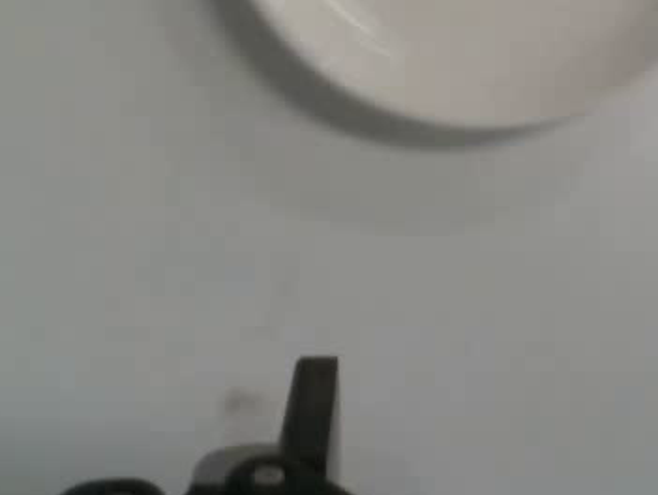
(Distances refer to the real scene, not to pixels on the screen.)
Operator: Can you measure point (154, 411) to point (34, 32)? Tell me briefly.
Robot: About 13.7 centimeters, straight-line.
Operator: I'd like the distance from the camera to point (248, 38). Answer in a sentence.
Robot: Point (248, 38) sits about 39.4 centimeters away.
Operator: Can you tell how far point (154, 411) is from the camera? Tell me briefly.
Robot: About 39.4 centimeters.
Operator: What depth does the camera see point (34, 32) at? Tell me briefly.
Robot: 39.6 centimeters from the camera.
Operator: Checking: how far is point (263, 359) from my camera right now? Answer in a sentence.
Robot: Point (263, 359) sits about 39.3 centimeters away.
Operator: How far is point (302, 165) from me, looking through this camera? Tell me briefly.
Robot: Maybe 39.3 centimeters.
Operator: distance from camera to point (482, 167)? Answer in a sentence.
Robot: It's about 39.1 centimeters away.
